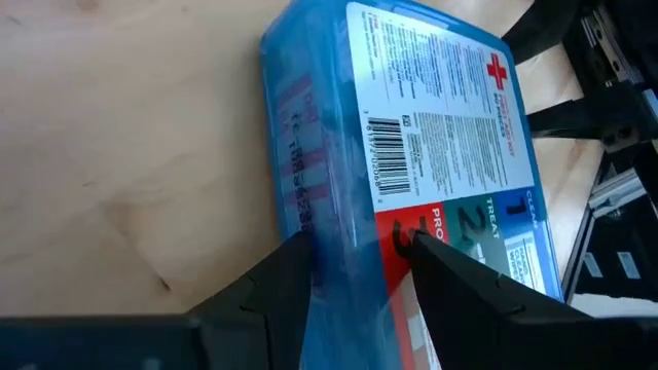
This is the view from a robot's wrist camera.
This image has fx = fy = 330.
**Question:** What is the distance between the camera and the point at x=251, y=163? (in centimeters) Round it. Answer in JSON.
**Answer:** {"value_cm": 13}

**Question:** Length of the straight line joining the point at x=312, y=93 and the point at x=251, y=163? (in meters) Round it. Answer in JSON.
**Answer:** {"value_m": 0.04}

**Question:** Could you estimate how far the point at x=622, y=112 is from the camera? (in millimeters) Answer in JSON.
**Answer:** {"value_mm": 171}

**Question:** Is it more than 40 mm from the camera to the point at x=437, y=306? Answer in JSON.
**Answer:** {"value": true}

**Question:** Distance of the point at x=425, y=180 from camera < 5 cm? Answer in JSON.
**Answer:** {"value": false}

